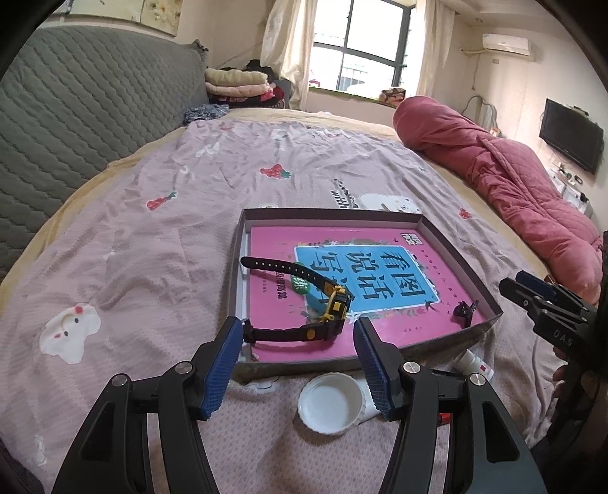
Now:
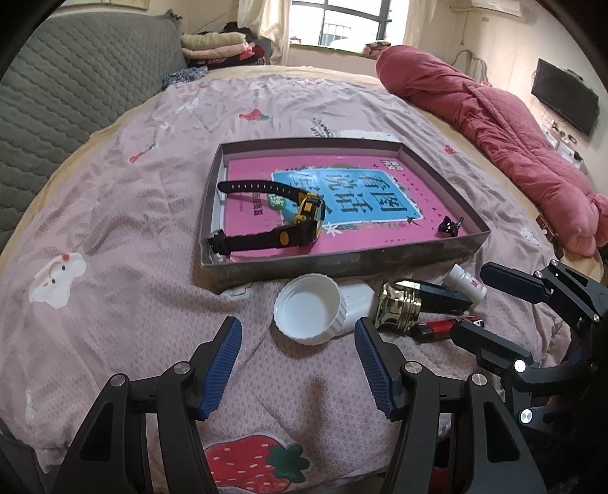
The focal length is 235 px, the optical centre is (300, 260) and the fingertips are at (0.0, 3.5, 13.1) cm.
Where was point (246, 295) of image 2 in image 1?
[272, 389]
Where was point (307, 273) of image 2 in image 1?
[332, 371]
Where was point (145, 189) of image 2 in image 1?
[164, 251]
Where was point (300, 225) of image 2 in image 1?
[327, 325]
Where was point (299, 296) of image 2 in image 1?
[322, 389]
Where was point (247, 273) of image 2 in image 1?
[275, 369]
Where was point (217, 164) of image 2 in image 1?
[240, 232]
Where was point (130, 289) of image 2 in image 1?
[150, 365]
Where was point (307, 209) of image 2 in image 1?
[336, 308]
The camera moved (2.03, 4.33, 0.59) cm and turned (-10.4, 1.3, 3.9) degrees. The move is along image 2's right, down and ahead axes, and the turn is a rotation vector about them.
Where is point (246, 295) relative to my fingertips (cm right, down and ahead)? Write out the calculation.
Same point in image 1: (272, 389)
Lens distortion: too large to triangulate
Depth: about 16.8 cm
Right of the camera: about -4.0 cm
Down from the camera: about 2.6 cm
From the fingertips = (right, down, depth) - fingertips = (-4.0, 2.6, 16.8) - (0.0, 3.5, 13.1) = (-4.0, -0.9, 3.7) cm
Is that point where the fingertips would close? no
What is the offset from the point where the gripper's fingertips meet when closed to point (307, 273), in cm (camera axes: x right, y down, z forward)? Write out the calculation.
Same point in image 1: (332, 371)
Lens distortion: too large to triangulate
Depth: about 18.1 cm
Right of the camera = (x - centre x) * depth / focal length = (307 - 300) * 18.1 / 235 = 0.5 cm
Down from the camera = (y - centre y) * depth / focal length = (273 - 260) * 18.1 / 235 = 1.0 cm
From the fingertips = (right, down, depth) - fingertips = (0.5, 1.0, 18.1) - (0.0, 3.5, 13.1) = (0.5, -2.5, 5.0) cm
Is that point where the fingertips would close? no
